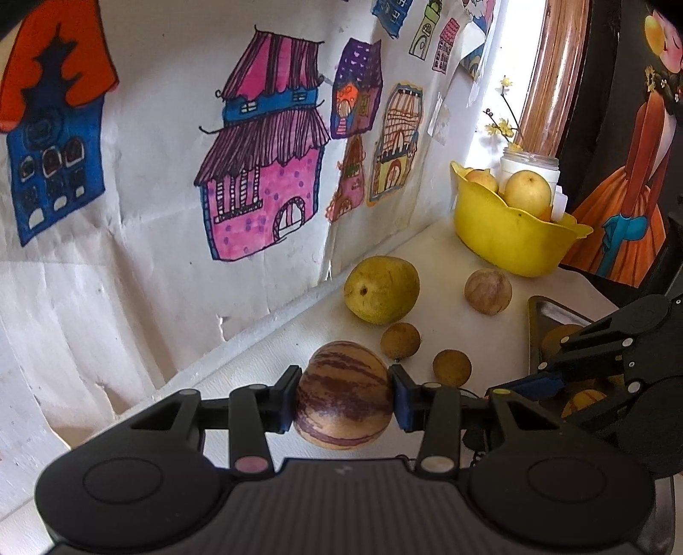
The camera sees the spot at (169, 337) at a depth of 12.3 centimetres.
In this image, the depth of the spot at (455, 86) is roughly 29.6 centimetres.
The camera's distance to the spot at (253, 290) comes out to 16.8 centimetres.
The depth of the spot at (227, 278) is 14.9 centimetres.
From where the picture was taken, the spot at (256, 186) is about 14.3 centimetres away.
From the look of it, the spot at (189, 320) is 13.3 centimetres from the camera.
